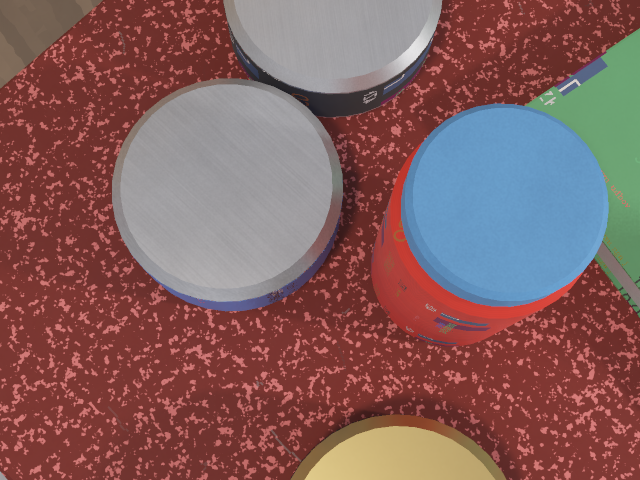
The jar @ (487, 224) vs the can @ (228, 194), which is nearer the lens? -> The jar.
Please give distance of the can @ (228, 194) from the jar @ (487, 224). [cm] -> 11.4 cm.
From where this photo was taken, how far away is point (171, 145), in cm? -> 32.8 cm.
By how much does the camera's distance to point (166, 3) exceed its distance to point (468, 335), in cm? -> 7.4 cm.
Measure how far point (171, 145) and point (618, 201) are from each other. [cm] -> 17.0 cm.
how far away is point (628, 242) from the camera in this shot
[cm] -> 33.9 cm.
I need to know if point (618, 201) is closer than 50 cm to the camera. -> Yes.
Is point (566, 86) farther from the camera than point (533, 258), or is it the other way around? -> Point (566, 86).
